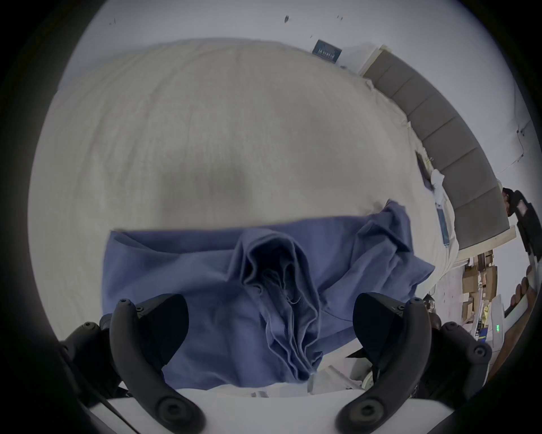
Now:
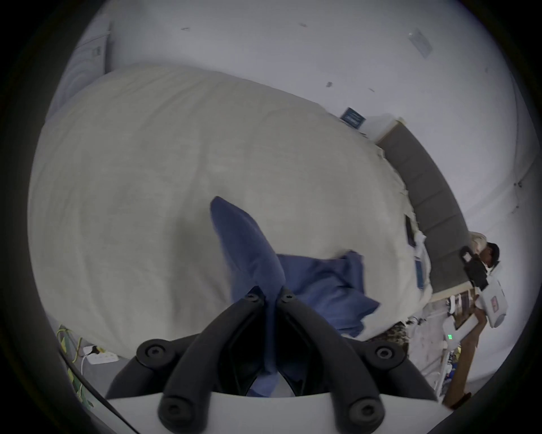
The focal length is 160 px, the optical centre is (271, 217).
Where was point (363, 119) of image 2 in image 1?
[339, 51]
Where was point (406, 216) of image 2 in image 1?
[416, 152]
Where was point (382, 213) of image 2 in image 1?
[385, 145]
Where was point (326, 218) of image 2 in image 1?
[285, 152]
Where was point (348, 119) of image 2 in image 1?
[321, 52]
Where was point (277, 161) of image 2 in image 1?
[197, 94]
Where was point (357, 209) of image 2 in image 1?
[345, 137]
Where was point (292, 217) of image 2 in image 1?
[210, 161]
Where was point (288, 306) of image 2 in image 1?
on the gripper
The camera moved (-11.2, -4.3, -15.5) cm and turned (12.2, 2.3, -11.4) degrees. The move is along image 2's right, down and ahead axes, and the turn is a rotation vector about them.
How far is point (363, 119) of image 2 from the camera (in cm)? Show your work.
Match in image 1: (339, 51)
Lens distortion: too large to triangulate
Estimated depth ≈ 94.9 cm
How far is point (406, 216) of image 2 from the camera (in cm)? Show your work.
Match in image 1: (416, 152)
Lens distortion: too large to triangulate
Estimated depth ≈ 63.2 cm
